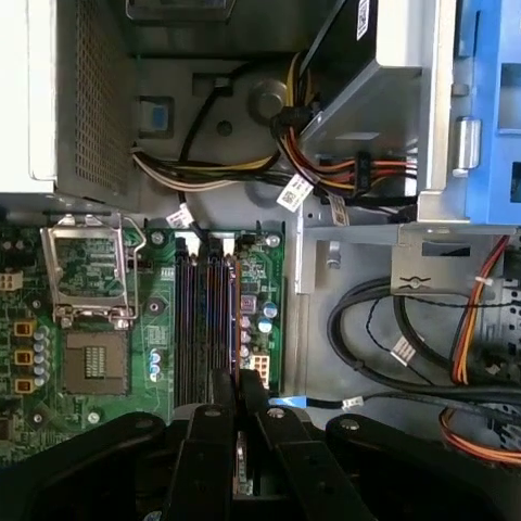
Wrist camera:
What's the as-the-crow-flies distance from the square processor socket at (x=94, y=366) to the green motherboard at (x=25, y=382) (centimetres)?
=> About 4.4 centimetres
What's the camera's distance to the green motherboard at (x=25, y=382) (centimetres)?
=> About 26.9 centimetres
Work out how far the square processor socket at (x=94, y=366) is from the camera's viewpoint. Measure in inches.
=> About 10.8 inches
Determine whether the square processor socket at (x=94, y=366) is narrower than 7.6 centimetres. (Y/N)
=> Y
